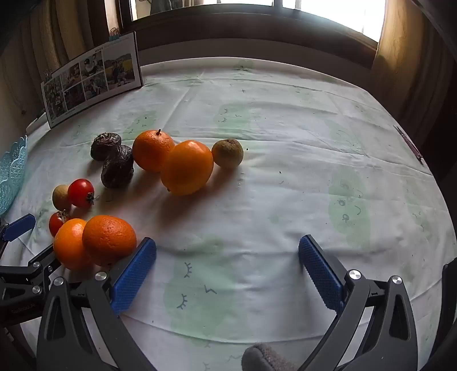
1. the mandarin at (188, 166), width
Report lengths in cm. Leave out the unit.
3.4
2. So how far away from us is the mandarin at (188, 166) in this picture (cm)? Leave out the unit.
11.9
